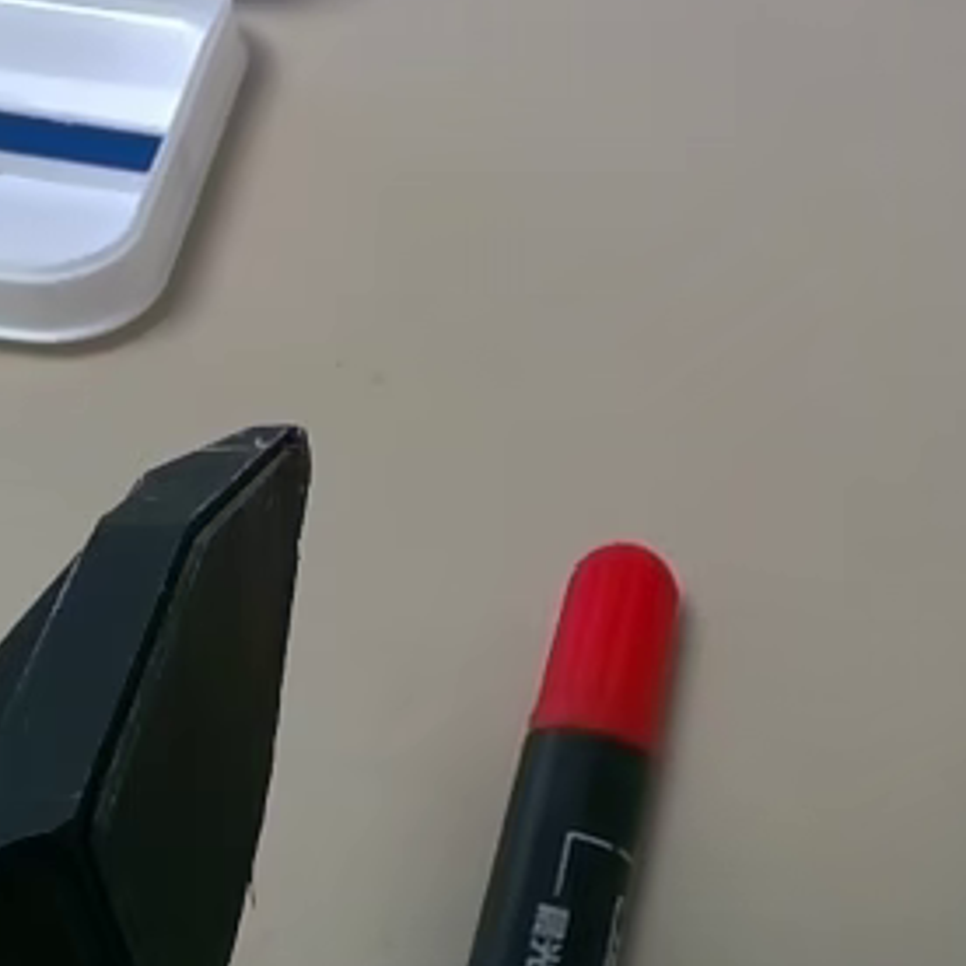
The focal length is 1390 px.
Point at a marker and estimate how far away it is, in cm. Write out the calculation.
Position in the image: (572, 771)
Edges: (522, 755), (652, 782)
Apparent size = sqrt((652 - 522)**2 + (782 - 755)**2) = 133 px
Real size ~ 1.8 cm
Depth = focal length * real size / apparent size = 1390 * 1.8 / 133 = 18.8 cm
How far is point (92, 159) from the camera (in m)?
0.246
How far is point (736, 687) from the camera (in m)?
0.202
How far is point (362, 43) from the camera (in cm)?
27.5
